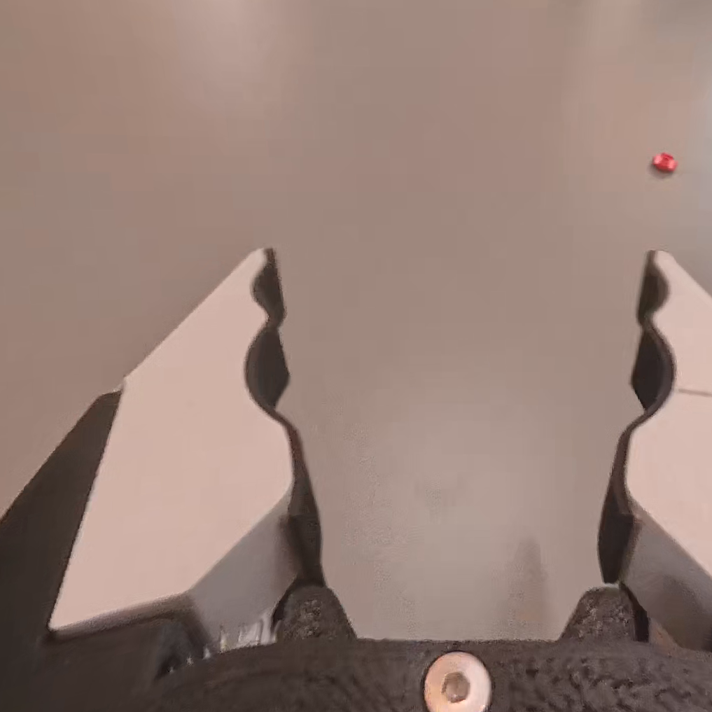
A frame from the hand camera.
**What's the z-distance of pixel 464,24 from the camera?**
approx. 0.440 metres

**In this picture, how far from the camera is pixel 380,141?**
approx. 0.335 metres

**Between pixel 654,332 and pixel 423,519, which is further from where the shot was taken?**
pixel 423,519

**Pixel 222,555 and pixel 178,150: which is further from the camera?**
pixel 178,150

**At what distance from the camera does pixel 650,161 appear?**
approx. 0.330 metres

